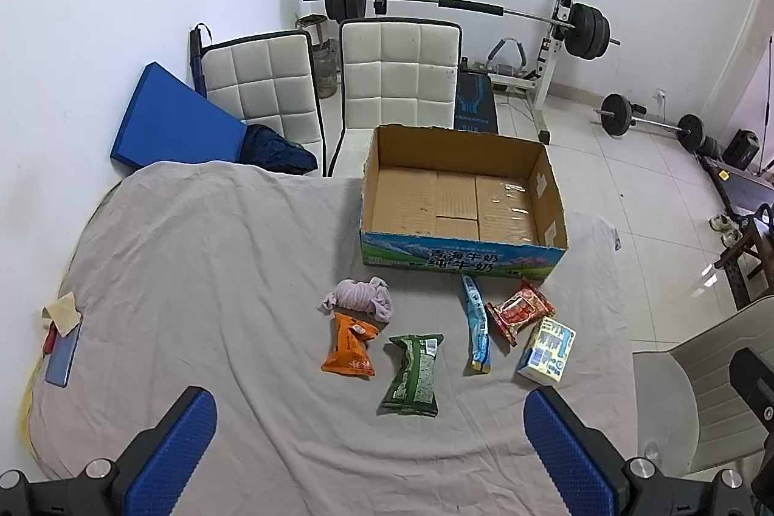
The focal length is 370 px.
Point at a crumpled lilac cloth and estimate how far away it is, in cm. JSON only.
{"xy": [361, 296], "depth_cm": 56.6}
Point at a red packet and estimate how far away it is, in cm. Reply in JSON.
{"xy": [520, 313], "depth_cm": 55.8}
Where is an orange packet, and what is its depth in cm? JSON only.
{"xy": [349, 346], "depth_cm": 53.3}
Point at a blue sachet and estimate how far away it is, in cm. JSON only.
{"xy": [476, 331], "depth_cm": 55.8}
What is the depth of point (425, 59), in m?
1.048
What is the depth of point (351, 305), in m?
0.571
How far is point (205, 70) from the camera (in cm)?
97.7
